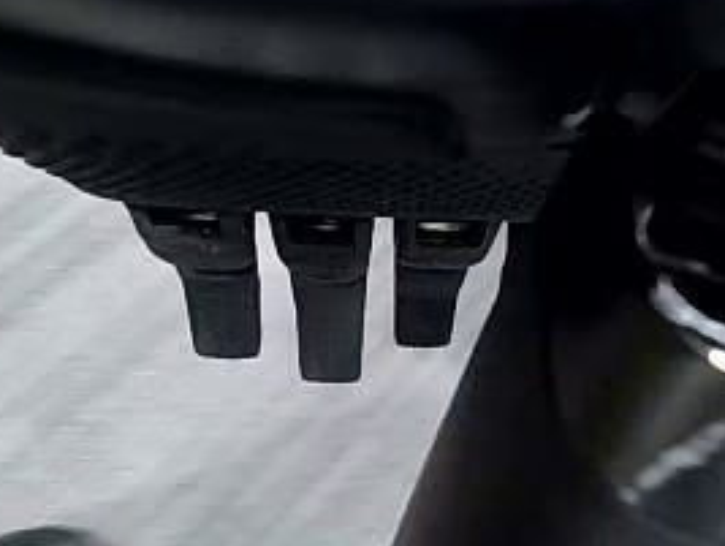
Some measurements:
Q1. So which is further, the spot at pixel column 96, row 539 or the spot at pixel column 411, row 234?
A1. the spot at pixel column 96, row 539

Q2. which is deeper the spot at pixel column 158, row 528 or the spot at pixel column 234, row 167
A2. the spot at pixel column 158, row 528

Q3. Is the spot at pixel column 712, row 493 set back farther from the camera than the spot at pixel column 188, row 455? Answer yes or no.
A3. no

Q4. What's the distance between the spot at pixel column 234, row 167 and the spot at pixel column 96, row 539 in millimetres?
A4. approx. 596 millimeters

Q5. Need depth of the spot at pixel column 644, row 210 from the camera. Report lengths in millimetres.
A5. approx. 70 millimeters

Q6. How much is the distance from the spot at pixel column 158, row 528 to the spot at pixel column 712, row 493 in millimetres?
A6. approx. 616 millimeters

